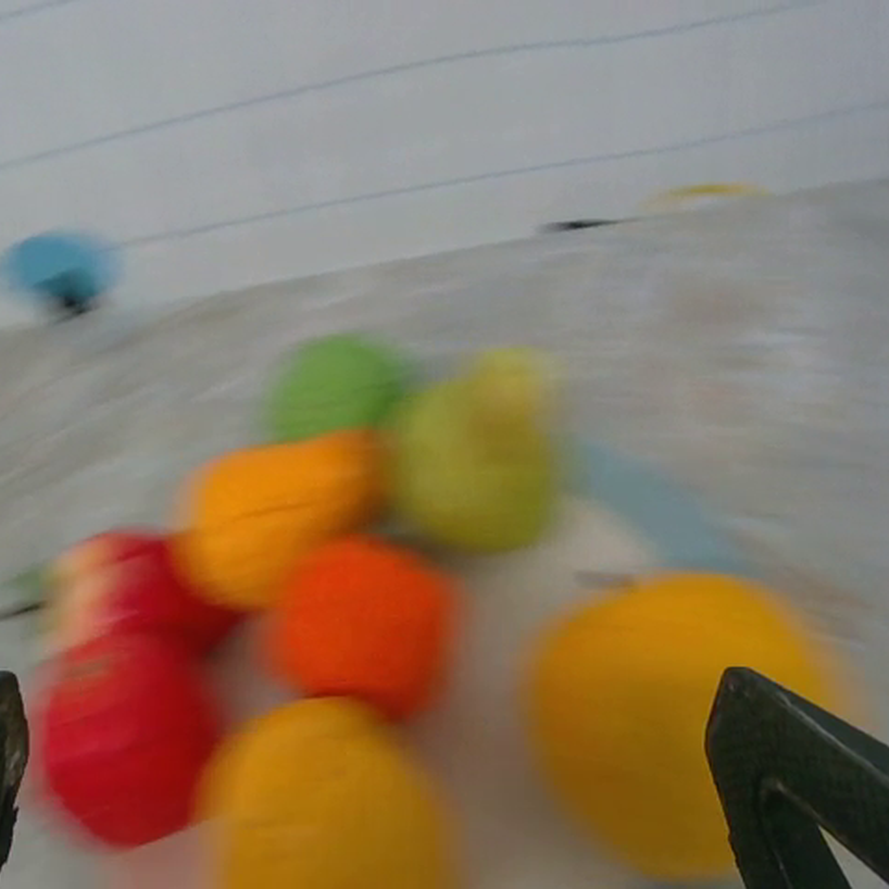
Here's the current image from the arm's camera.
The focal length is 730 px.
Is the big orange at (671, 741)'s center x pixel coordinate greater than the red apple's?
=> yes
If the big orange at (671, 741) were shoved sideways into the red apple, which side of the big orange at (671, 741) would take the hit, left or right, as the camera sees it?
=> left
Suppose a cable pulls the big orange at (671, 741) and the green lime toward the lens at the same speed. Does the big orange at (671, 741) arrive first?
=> yes
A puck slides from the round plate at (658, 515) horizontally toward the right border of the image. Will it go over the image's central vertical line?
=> no
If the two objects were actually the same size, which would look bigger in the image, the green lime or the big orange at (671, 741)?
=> the big orange
